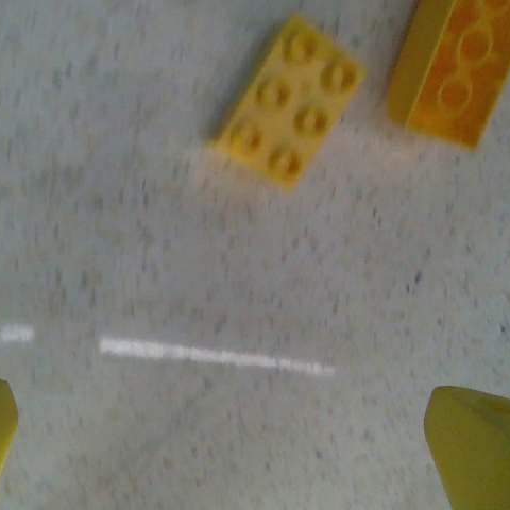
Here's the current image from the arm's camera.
Prompt: If the arm slides the yellow brick near (290,103) to the left in the image, does that move it away from or toward the orange brick near (463,66)?
Response: Away from.

Prompt: Swiping the orange brick near (463,66) away from the gripper: right or left, from the camera's view?
Response: Right.

